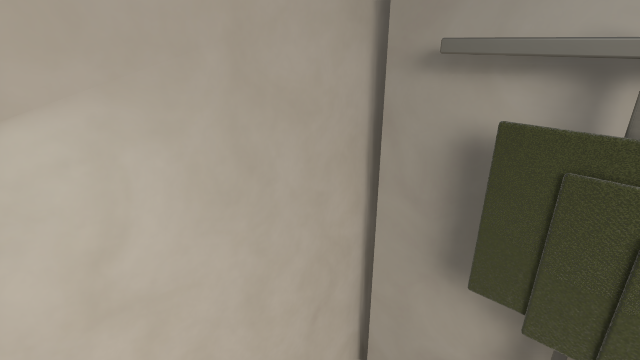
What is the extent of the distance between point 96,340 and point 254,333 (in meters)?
0.655

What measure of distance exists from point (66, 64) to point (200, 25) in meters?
0.363

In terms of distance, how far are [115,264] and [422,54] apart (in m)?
1.279

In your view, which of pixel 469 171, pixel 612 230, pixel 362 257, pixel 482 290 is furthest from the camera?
pixel 362 257

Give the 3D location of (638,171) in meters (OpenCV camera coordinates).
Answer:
(0.774, -0.021, 0.852)

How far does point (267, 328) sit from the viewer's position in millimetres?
1588

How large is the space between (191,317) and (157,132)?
681 millimetres

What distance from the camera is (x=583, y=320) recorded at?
1010 mm

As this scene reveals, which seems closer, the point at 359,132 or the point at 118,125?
the point at 118,125

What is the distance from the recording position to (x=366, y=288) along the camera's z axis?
2.194 m

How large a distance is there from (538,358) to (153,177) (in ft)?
5.115

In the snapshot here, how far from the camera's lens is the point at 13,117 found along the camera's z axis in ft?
2.522

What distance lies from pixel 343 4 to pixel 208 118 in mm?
747

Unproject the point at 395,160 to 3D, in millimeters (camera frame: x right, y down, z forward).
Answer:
(341, -88, 1581)

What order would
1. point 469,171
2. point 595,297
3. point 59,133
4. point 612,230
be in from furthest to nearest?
point 469,171, point 595,297, point 612,230, point 59,133

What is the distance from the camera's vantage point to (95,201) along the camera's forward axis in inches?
36.69

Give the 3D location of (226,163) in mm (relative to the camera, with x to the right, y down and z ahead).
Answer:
(-321, -57, 1202)

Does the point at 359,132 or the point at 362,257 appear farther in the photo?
the point at 362,257

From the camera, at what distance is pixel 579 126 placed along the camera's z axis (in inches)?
42.58

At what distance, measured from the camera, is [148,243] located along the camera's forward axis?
1.070 meters

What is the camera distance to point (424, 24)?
1.324 meters

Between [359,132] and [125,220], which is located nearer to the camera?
[125,220]

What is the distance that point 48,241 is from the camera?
0.877 meters
